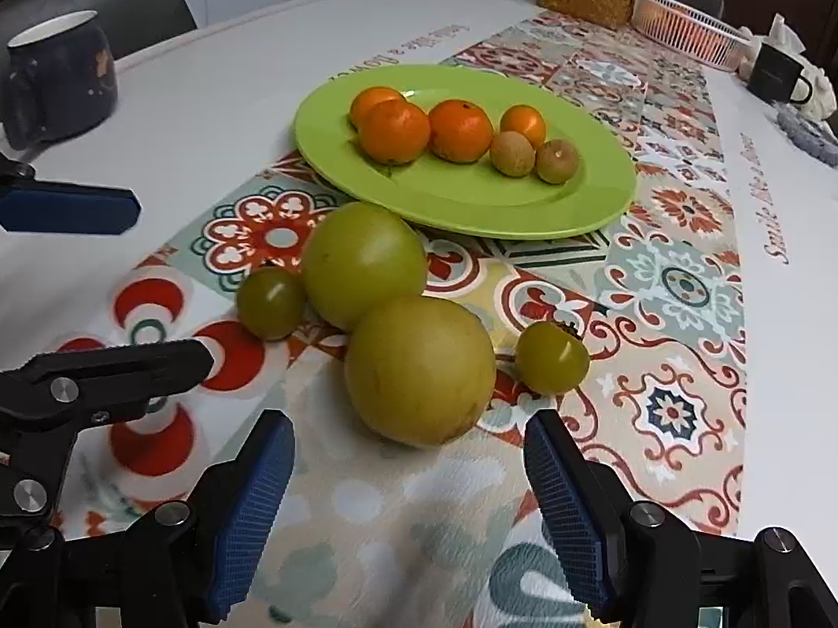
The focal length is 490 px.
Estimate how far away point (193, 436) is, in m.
0.155
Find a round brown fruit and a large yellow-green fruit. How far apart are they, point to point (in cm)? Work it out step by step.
Round brown fruit: pixel (513, 157), depth ≈ 27.2 cm
Large yellow-green fruit: pixel (422, 356), depth ≈ 14.3 cm
Difference in the image plane ≈ 11.2 cm
Depth difference = 27.2 − 14.3 = 12.9 cm
Straight-line distance = √(difference in the image plane² + depth difference²) = √(11.2² + 12.9²) = 17.1 cm
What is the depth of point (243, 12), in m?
1.076
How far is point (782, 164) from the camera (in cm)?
41.9
